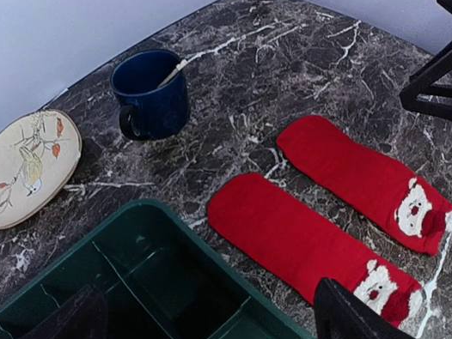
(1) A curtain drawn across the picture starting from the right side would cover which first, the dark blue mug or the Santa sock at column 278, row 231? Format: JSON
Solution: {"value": "the Santa sock"}
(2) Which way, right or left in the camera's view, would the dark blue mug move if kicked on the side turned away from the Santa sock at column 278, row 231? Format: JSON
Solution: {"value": "right"}
